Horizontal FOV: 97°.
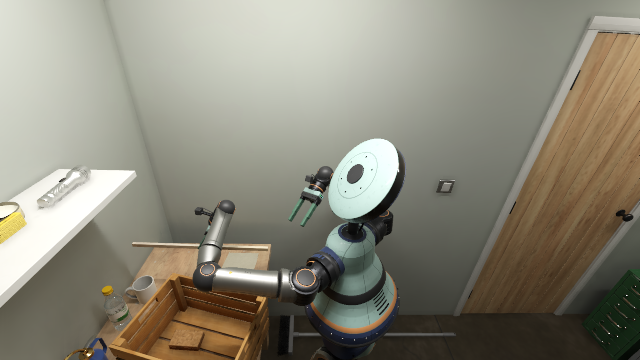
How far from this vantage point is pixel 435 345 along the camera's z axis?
202.0cm

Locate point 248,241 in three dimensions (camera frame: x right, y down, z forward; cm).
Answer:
(-44.7, 38.4, 176.5)

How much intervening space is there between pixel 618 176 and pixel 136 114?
2.62 meters

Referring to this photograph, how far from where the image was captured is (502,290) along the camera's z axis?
211.4 cm

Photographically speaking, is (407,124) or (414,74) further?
(407,124)

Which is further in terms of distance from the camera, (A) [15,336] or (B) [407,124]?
(B) [407,124]

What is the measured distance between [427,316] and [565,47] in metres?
1.93

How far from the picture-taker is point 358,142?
1451 mm

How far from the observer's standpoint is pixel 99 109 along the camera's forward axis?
43.07 inches

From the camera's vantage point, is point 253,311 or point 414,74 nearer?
point 253,311

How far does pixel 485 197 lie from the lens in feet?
5.46

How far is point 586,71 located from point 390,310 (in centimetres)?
141.8

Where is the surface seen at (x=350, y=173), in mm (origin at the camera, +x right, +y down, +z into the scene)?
(96, -21, 893)

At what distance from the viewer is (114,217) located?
3.920 ft

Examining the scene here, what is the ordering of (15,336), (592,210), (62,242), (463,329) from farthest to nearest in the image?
(463,329)
(592,210)
(15,336)
(62,242)

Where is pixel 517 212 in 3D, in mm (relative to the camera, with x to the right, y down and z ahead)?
(1212, 199, 1733)

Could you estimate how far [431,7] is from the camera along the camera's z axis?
3.796 ft

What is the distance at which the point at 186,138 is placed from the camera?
140.3cm

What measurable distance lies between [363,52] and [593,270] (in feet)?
7.45

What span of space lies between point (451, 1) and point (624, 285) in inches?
88.79

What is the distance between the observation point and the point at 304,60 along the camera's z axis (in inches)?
48.86

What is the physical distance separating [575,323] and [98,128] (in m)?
3.36

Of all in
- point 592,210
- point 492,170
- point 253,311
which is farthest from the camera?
point 592,210
